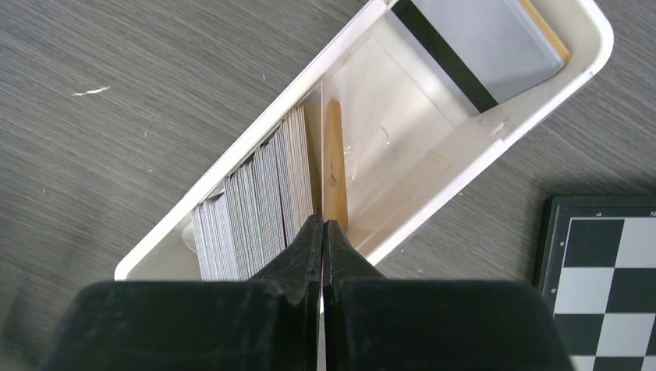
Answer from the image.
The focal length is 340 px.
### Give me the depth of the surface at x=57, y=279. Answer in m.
I'd say 0.250 m.

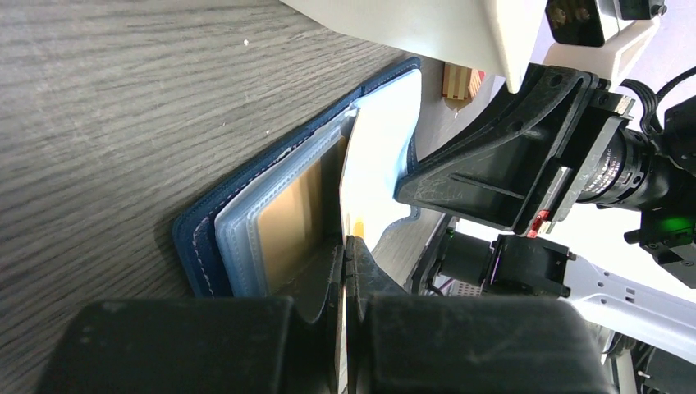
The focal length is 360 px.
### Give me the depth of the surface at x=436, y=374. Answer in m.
I'd say 0.030 m.

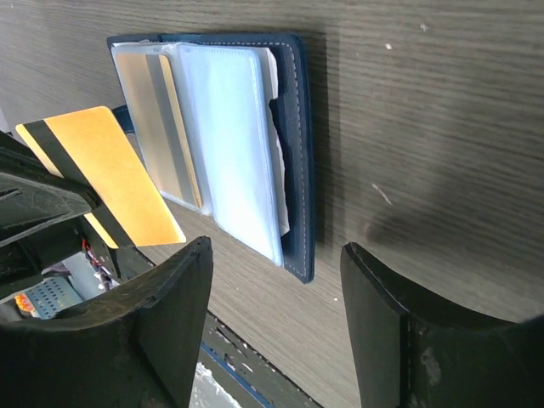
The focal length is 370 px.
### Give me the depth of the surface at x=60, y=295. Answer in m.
I'd say 0.841 m.

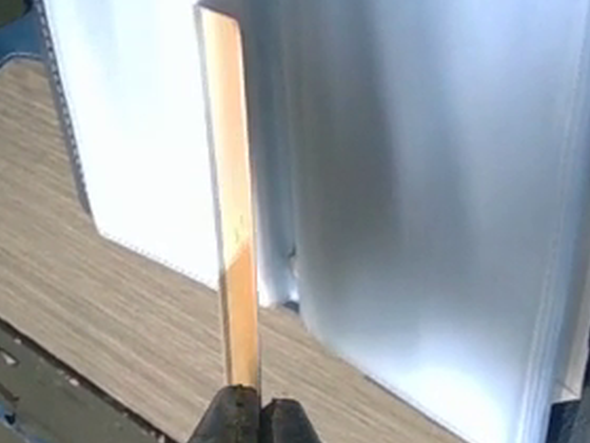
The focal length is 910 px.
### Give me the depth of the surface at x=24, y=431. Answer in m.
I'd say 0.381 m.

